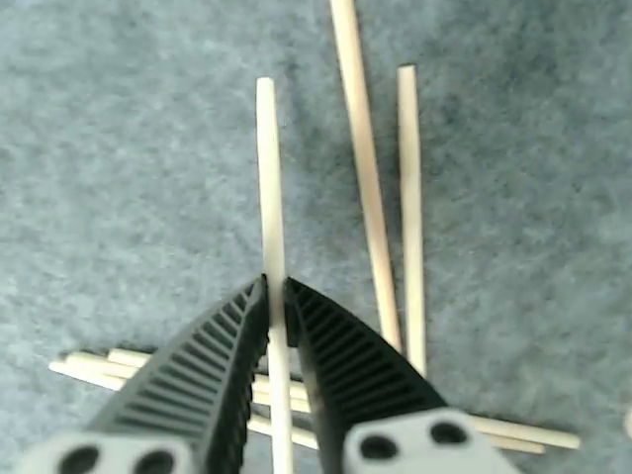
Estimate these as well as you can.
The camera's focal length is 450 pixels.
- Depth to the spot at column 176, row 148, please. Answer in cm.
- ~13.6 centimetres
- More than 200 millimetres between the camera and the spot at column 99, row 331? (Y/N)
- N
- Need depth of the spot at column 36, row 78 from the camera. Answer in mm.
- ~127 millimetres
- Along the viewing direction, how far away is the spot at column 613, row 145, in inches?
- ~5.5 inches
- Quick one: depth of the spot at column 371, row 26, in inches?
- ~4.9 inches
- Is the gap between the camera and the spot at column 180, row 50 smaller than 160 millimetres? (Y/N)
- Y
